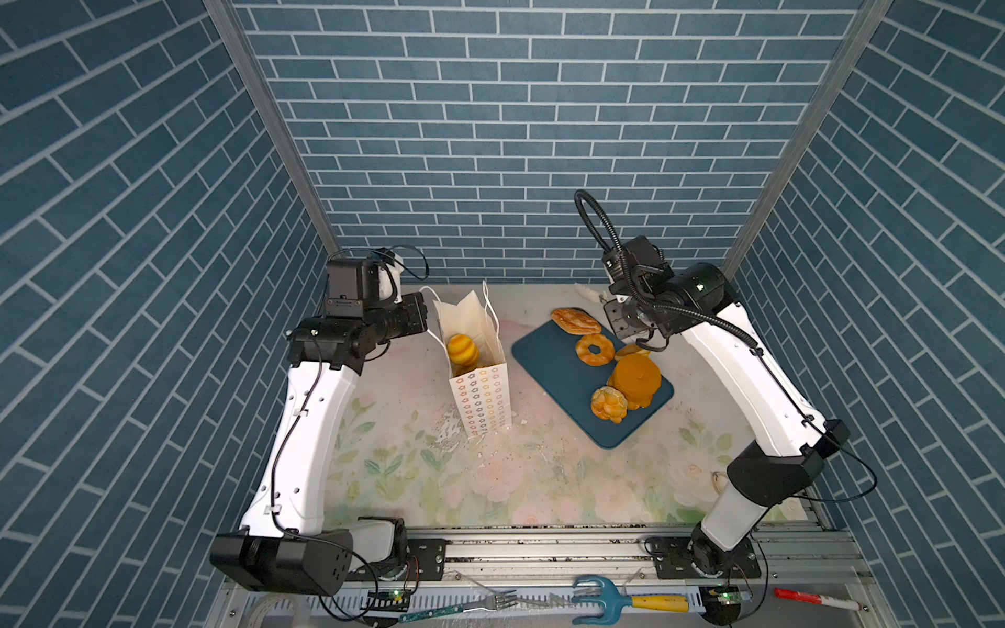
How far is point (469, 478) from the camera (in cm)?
86.0
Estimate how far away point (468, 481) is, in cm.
85.7
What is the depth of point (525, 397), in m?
0.993
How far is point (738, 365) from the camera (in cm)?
44.5
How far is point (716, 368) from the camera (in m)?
0.472
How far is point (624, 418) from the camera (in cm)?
91.6
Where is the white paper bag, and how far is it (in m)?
(477, 371), 0.729 m
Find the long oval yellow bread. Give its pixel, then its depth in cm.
(463, 354), 89.7 cm
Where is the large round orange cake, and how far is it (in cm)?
(638, 377), 92.3 cm
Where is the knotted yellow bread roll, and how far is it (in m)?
(609, 403), 0.893 m
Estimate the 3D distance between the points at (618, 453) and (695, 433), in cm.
20.3
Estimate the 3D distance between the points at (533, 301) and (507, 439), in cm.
40.4
